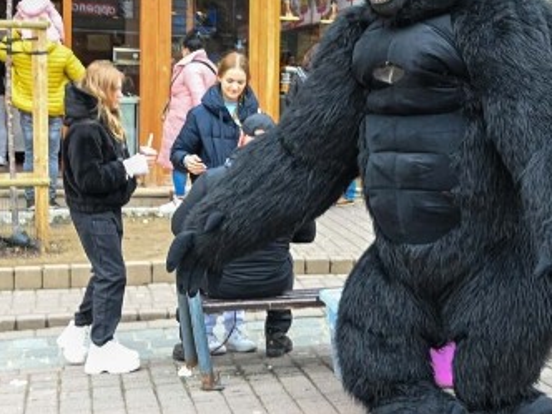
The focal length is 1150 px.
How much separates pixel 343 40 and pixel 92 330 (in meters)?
2.27

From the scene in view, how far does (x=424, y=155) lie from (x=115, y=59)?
9325 mm

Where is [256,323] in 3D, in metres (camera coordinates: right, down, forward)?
(-0.12, 0.76, 7.59)

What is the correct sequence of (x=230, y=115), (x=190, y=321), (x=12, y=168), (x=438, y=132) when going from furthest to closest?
1. (x=12, y=168)
2. (x=230, y=115)
3. (x=190, y=321)
4. (x=438, y=132)

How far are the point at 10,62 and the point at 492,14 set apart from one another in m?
8.11

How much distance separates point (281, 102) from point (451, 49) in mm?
9247

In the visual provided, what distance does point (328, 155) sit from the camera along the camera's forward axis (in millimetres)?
5081

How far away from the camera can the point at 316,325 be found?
7662 millimetres

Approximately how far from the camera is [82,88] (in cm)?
622

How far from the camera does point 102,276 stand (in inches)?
249

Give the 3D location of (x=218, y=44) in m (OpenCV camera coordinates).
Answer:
(-0.67, -1.93, 13.66)

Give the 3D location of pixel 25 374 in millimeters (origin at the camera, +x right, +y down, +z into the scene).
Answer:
(-1313, 885, 6341)

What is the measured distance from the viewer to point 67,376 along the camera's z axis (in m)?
6.30

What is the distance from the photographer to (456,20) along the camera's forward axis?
4.67 metres

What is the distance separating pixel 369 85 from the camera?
4.89 m

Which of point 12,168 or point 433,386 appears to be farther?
point 12,168

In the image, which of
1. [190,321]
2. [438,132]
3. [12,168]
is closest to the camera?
[438,132]

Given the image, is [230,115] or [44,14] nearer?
[230,115]

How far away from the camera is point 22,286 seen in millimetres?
8647

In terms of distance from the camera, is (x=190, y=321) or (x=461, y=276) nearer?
(x=461, y=276)

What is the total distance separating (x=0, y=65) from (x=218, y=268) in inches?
423

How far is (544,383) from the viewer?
5762 mm

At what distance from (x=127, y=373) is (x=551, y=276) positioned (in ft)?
9.53
